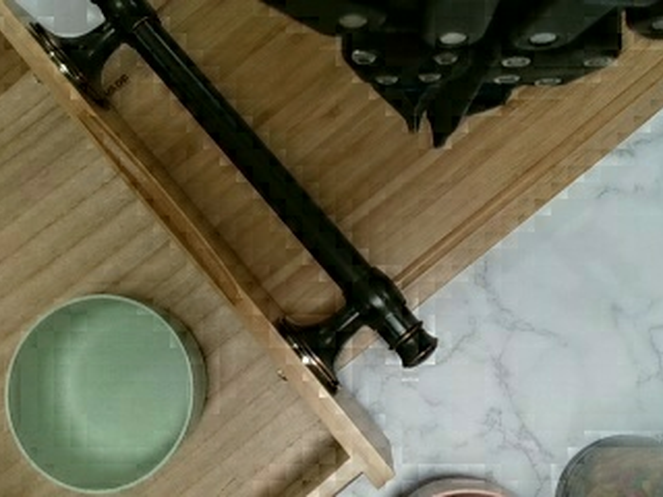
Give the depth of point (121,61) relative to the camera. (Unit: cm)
Somewhere near 44.5 cm.

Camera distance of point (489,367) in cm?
43.8 cm or so.

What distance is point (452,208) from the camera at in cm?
43.4 cm, roughly.

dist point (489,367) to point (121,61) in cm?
roughly 33.2 cm

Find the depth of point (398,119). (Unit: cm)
Maybe 44.0 cm.

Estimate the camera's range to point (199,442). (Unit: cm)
Looks like 40.9 cm.

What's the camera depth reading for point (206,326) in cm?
The camera is 41.5 cm from point (206,326).

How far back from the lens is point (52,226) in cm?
Its depth is about 42.7 cm.

